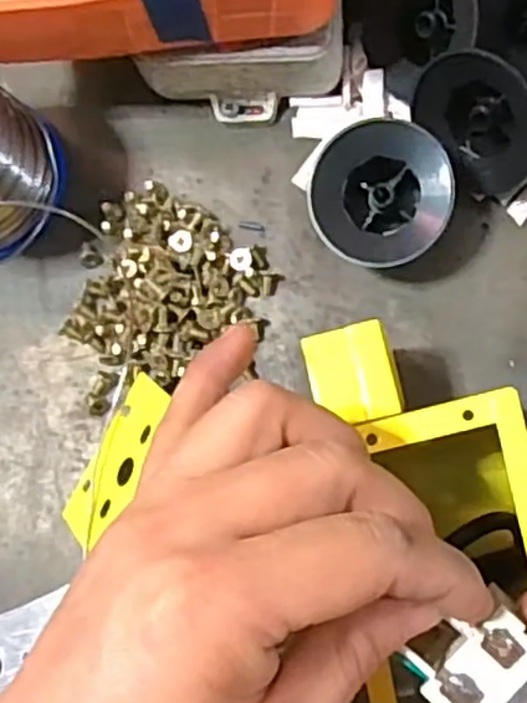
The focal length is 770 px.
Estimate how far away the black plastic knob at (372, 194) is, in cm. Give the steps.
Edge pixels: (381, 118), (381, 270)
Real span ≈ 5.4 cm
Span in the image = 270 − 118 = 152 px
Distance = focal length × real span / span in the image = 770 × 5.4 / 152 = 27.4 cm
